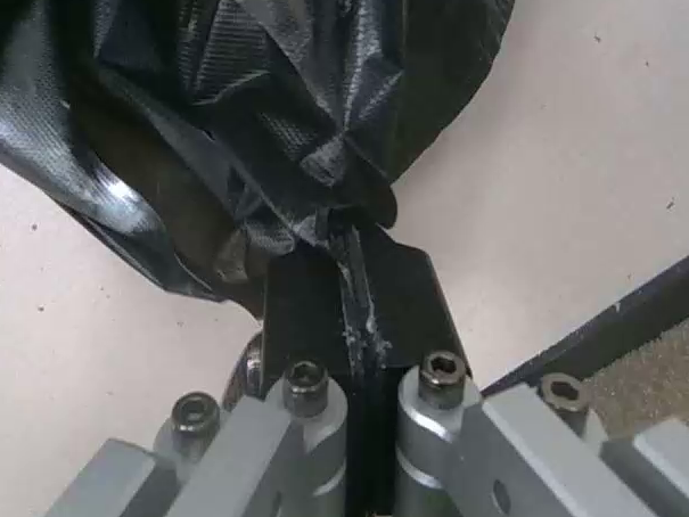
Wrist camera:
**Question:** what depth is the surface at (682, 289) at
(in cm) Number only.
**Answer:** 52.5

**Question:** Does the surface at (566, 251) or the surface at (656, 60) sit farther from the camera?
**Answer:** surface at (566, 251)

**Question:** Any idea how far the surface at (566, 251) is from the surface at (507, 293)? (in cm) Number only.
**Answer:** 5.6

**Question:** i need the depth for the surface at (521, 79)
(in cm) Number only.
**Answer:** 38.6

